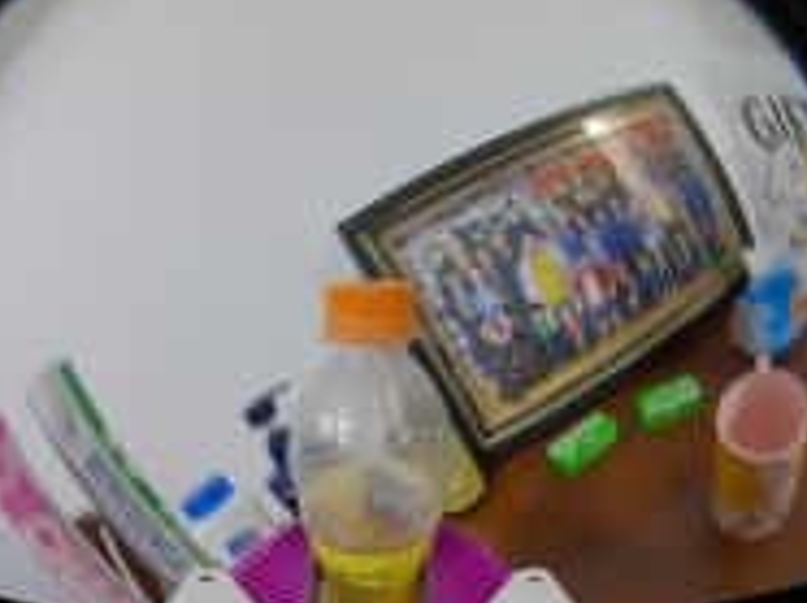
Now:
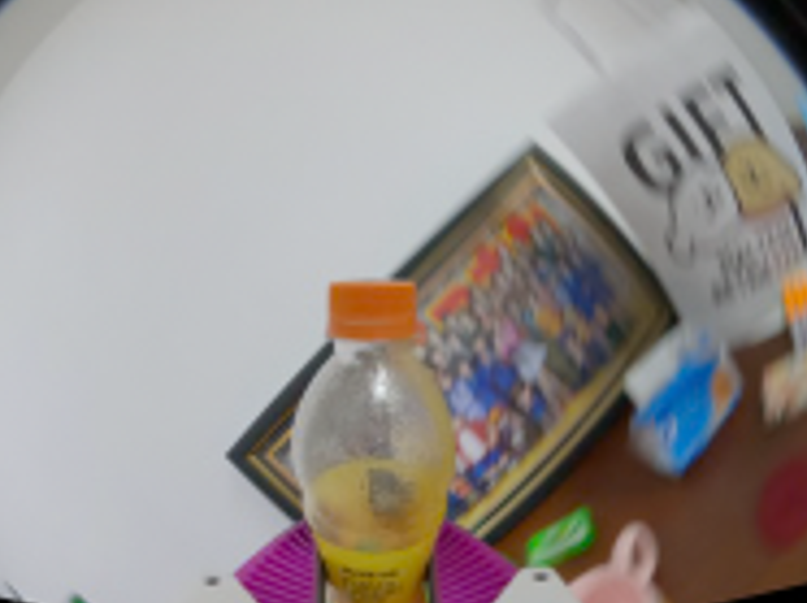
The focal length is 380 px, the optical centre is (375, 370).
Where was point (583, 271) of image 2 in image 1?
[695, 188]
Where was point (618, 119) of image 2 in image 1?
[738, 87]
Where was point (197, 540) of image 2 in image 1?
[239, 348]
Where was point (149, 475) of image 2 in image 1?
[209, 259]
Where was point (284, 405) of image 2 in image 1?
[423, 187]
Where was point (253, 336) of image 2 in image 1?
[391, 131]
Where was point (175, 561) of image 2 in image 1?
[199, 376]
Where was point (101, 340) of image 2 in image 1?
[206, 111]
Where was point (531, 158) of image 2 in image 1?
[663, 91]
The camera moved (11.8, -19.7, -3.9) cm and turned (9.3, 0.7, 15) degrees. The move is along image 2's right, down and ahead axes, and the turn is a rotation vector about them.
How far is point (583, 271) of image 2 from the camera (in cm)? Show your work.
In image 1: (695, 188)
Lens distortion: too large to triangulate
Depth: about 44.8 cm
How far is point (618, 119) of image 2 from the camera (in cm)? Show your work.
In image 1: (738, 87)
Lens distortion: too large to triangulate
Depth: about 25.4 cm
